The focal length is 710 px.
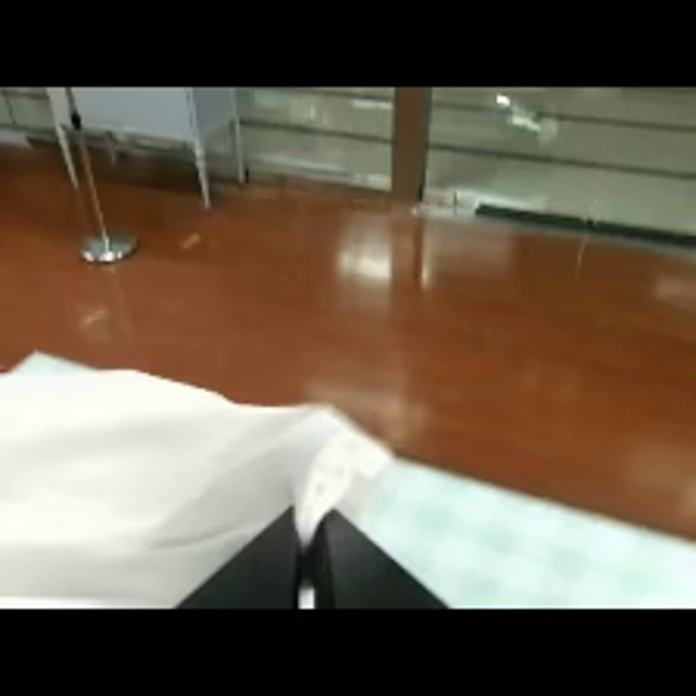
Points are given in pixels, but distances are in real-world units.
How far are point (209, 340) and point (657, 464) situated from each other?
65.7cm

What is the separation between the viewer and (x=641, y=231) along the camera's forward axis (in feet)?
4.254

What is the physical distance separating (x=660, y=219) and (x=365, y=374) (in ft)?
2.383

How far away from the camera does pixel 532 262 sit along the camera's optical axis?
1.255 metres

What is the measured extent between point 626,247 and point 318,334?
59.6 centimetres

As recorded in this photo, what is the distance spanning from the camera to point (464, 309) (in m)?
1.160

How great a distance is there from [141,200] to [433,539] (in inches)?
41.36

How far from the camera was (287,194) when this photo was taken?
4.944 feet

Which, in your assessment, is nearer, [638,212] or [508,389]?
[508,389]

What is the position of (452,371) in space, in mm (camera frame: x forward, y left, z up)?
(1041, -220, 24)

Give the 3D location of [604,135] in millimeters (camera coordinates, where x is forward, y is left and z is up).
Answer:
(1299, -549, 459)

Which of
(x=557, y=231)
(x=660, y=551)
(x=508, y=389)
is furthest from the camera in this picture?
(x=557, y=231)

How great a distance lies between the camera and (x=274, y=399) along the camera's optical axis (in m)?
1.011

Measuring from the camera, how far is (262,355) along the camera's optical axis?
1.089 m

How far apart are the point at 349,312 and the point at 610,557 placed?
0.570 meters

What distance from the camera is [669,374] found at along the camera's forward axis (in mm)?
1012

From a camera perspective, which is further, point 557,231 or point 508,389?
point 557,231

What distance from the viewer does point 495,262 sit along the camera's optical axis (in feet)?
4.138

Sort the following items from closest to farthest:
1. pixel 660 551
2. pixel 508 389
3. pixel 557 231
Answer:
pixel 660 551
pixel 508 389
pixel 557 231

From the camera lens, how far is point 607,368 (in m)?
1.030

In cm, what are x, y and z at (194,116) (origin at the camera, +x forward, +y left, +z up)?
(135.3, 20.4, 51.5)

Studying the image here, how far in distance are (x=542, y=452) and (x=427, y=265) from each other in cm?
47.3

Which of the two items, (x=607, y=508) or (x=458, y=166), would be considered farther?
(x=458, y=166)
